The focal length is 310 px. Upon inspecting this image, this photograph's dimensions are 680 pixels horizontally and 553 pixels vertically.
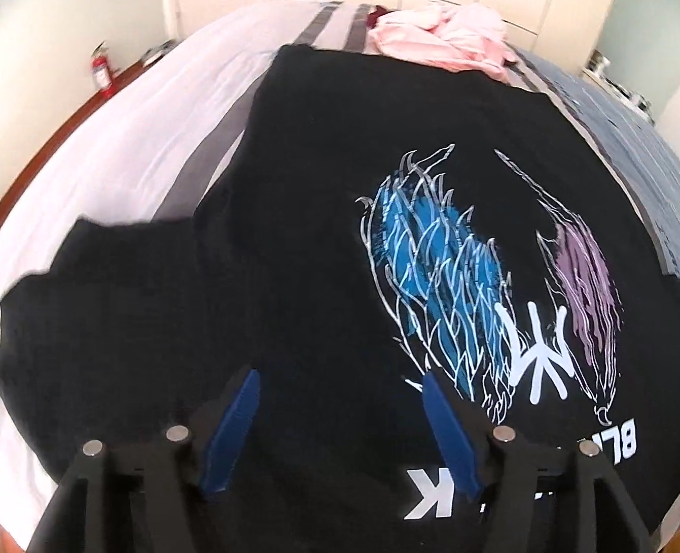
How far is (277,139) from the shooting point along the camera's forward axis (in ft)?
0.93

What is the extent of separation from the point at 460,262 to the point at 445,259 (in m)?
0.01

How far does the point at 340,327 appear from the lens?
0.617 feet

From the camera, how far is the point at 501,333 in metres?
0.19

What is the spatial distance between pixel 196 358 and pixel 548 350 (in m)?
0.24

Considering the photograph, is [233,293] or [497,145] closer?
[233,293]

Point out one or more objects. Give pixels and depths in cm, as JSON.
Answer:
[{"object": "pink garment", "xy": [446, 37], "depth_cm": 47.5}, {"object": "black T-shirt", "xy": [330, 169], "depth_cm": 26.2}]

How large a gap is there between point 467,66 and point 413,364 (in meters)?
0.57

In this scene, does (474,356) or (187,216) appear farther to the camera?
(187,216)

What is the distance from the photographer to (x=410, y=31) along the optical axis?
46.6 cm

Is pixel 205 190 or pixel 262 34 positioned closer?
pixel 205 190

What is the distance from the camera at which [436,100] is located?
1.190 feet

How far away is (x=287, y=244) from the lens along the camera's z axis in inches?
8.56

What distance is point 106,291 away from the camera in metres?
0.19

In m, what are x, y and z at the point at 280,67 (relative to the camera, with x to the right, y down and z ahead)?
(-0.094, -0.325, 0.398)

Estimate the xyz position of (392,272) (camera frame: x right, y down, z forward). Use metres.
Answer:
(0.036, -0.003, 0.211)

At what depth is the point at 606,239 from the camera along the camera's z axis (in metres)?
0.25

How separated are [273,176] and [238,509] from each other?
0.25 meters
